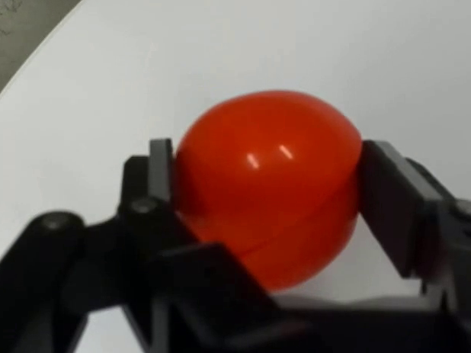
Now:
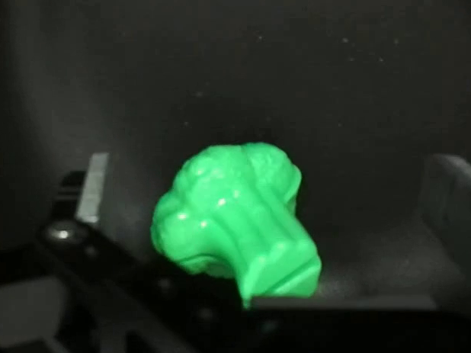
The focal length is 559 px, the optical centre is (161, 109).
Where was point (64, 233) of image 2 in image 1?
on the gripper
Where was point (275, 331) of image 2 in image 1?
on the gripper
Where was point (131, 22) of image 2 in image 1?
out of view
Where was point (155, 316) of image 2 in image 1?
on the gripper
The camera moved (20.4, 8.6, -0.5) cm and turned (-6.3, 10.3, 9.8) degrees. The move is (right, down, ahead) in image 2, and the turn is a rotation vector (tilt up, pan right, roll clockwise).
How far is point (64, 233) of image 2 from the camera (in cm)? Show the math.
Match in image 1: it moves with the camera, so can't triangulate
Depth ≈ 11.4 cm
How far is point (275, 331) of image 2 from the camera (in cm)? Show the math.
Match in image 1: it moves with the camera, so can't triangulate
Depth ≈ 8.2 cm
